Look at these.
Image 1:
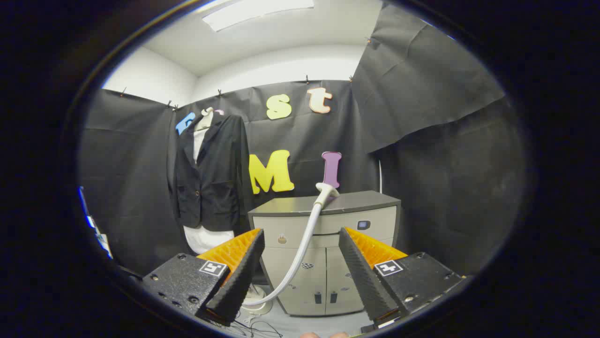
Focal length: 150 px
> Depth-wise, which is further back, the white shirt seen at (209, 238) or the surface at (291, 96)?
surface at (291, 96)
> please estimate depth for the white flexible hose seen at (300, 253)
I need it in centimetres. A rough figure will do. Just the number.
37
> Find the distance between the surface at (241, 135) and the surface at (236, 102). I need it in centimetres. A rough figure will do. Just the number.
74
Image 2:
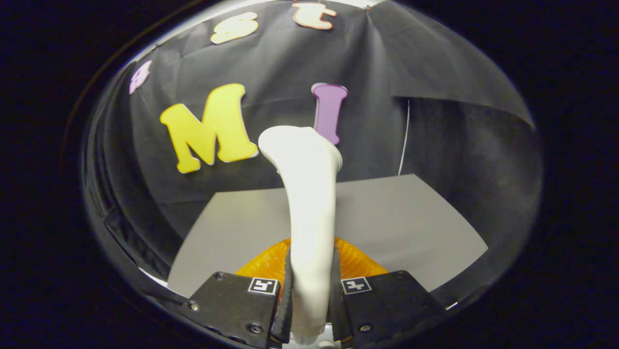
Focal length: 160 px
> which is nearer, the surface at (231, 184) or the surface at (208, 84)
surface at (208, 84)
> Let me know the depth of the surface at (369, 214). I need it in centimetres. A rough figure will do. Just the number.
25
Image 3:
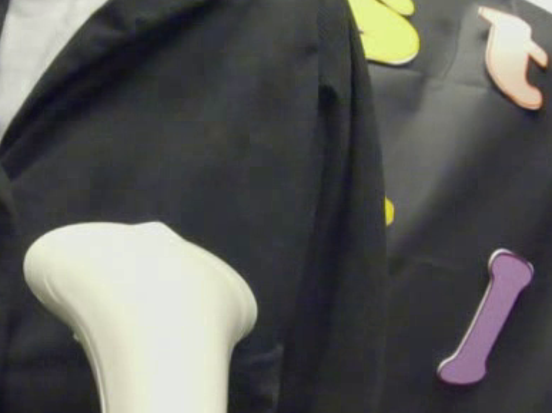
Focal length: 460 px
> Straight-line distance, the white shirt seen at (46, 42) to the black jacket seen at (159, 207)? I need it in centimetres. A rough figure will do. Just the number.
17
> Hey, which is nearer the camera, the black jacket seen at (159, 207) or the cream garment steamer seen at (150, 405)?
cream garment steamer
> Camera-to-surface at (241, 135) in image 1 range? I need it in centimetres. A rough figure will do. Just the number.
65
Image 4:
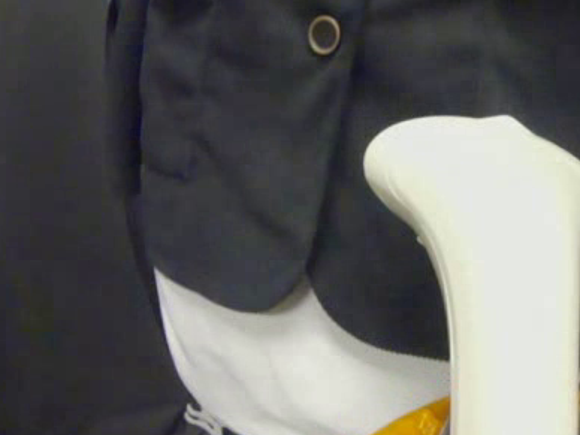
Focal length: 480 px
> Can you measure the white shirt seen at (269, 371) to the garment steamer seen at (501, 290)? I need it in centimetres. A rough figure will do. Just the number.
27
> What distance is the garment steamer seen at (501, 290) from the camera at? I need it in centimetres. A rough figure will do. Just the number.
11
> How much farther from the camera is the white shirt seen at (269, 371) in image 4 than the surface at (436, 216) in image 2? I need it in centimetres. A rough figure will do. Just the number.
13
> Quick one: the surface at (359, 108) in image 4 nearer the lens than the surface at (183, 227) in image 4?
Yes.
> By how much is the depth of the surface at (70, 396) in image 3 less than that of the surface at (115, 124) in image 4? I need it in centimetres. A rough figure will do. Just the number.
20
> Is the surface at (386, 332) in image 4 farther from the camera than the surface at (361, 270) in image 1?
Yes.
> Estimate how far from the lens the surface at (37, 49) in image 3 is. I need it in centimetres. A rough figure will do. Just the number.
29
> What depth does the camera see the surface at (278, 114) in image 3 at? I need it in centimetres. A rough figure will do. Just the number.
30
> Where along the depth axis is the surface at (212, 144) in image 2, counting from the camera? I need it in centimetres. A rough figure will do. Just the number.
47
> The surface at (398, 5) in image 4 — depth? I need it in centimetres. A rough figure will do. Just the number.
23
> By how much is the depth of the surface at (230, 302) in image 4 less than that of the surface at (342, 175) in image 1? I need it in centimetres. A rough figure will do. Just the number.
74
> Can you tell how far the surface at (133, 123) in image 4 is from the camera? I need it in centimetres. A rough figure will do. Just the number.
41
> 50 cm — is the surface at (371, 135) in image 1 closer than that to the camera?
No.
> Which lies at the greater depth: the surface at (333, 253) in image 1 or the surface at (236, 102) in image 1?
surface at (236, 102) in image 1
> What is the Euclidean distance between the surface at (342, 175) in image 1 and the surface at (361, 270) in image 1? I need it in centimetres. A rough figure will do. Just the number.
102
